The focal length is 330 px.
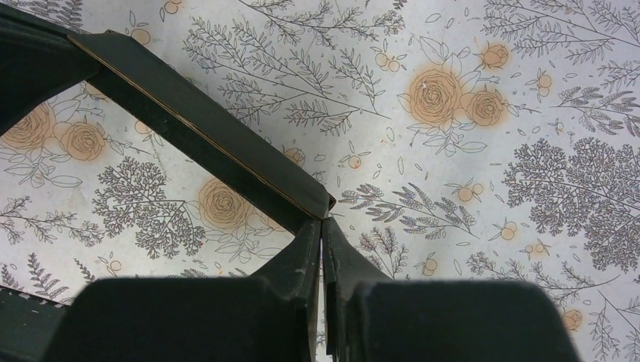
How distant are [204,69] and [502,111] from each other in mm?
222

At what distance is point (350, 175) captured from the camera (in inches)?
9.49

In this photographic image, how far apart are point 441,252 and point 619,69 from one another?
20.0cm

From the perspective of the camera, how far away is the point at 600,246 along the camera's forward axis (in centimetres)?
26.1

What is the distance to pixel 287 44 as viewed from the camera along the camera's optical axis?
0.231m

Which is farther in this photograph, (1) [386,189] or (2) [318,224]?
(1) [386,189]

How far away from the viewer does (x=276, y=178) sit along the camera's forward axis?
0.498ft

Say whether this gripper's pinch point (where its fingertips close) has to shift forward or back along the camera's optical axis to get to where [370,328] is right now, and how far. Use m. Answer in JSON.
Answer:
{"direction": "back", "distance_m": 0.116}

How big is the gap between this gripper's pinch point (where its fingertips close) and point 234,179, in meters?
0.052

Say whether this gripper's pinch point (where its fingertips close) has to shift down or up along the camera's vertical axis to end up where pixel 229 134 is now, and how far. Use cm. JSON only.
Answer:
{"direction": "up", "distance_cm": 4.2}

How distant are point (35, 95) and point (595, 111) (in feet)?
1.157

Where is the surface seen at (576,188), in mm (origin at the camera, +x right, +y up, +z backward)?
(201, -3, -256)

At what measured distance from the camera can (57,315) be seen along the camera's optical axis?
230 millimetres

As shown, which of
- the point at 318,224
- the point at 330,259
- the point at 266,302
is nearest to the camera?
the point at 266,302

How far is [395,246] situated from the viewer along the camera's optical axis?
0.812ft

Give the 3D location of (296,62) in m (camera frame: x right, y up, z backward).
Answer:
(-0.019, 0.087, -0.233)

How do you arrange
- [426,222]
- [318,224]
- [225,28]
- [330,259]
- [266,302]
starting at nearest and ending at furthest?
[266,302], [330,259], [318,224], [225,28], [426,222]

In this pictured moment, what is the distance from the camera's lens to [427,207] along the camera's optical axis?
0.812 feet

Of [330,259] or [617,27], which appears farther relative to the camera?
[617,27]

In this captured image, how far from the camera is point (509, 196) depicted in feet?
0.828

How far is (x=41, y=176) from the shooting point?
22.4 cm

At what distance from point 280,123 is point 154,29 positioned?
10.7 cm

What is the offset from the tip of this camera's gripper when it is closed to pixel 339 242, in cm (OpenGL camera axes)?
(0.6, -0.1, 4.0)

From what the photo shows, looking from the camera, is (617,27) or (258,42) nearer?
(258,42)

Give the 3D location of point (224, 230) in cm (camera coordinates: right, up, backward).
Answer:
(-7.1, -3.3, -23.6)

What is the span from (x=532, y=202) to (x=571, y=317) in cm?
10.2

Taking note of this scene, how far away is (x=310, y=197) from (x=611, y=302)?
28.2cm
